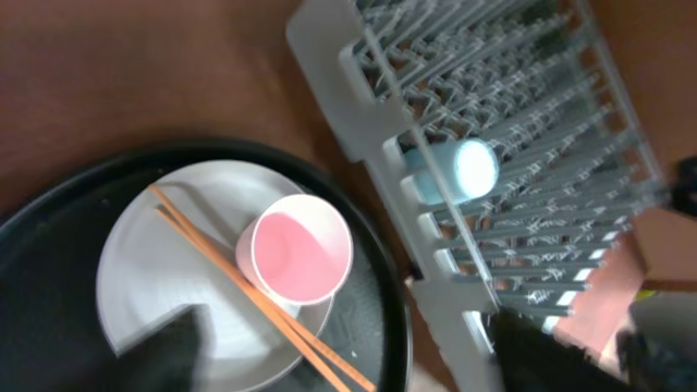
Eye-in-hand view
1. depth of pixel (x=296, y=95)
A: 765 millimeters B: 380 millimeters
B
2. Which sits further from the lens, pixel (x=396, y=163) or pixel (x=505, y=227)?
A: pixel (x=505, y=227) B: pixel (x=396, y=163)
A
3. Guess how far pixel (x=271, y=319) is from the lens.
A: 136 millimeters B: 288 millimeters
B
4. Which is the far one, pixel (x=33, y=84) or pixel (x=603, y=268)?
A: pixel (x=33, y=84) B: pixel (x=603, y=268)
B
